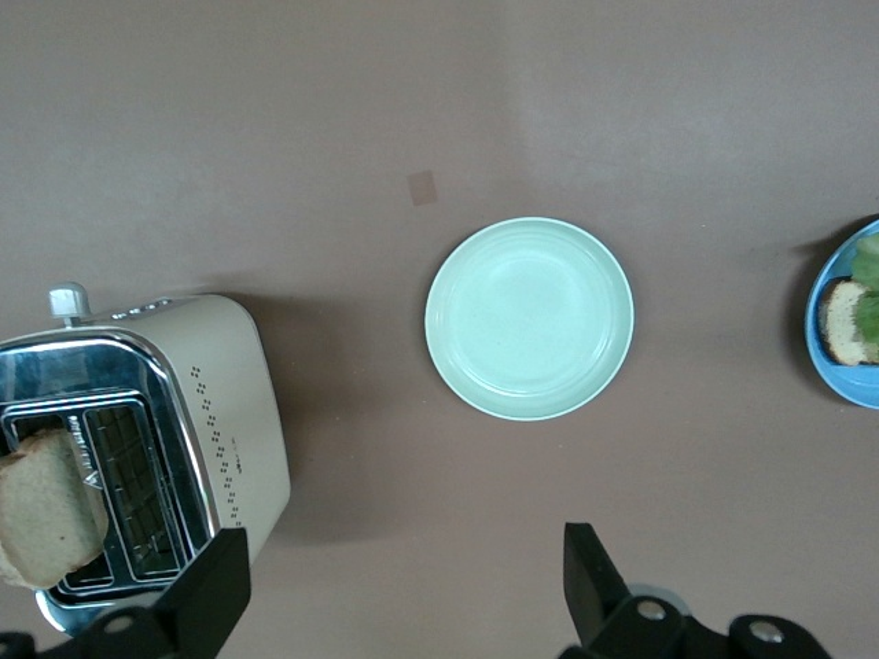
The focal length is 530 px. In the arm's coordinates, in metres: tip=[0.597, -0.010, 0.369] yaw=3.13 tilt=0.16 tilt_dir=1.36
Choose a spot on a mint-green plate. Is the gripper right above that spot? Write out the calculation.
Mint-green plate: at (529, 319)
Going straight down, the gripper lands at: (444, 310)
Error right in the image ≈ 0.082 m
Error up in the image ≈ -0.011 m
Image right, in the arm's axes = (cos(yaw), sin(yaw)) = (cos(3.13), sin(3.13)) = (-1.000, 0.012)
Image up, in the arm's axes = (-sin(yaw), cos(yaw)) = (-0.012, -1.000)
Move = error right × image right + error up × image up = 0.082 × (-1.000, 0.012) + (-0.011) × (-0.012, -1.000) = (-0.082, 0.012) m
New position = tip + move = (0.597, -0.010) + (-0.082, 0.012) = (0.515, 0.002) m
Distance to move = √((-0.082)² + 0.012²) = 0.083 m
Lined up (within 0.02 m)? 0.083 ≥ 0.02, so no
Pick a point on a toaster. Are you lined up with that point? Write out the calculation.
Toaster: at (157, 385)
Going straight down, the gripper lands at: (444, 310)
Error right in the image ≈ -0.193 m
Error up in the image ≈ -0.016 m
Image right, in the arm's axes = (cos(yaw), sin(yaw)) = (cos(3.13), sin(3.13)) = (-1.000, 0.012)
Image up, in the arm's axes = (-sin(yaw), cos(yaw)) = (-0.012, -1.000)
Move = error right × image right + error up × image up = -0.193 × (-1.000, 0.012) + (-0.016) × (-0.012, -1.000) = (0.193, 0.014) m
New position = tip + move = (0.597, -0.010) + (0.193, 0.014) = (0.790, 0.004) m
Distance to move = √(0.193² + 0.014²) = 0.194 m
Lined up (within 0.02 m)? 0.194 ≥ 0.02, so no
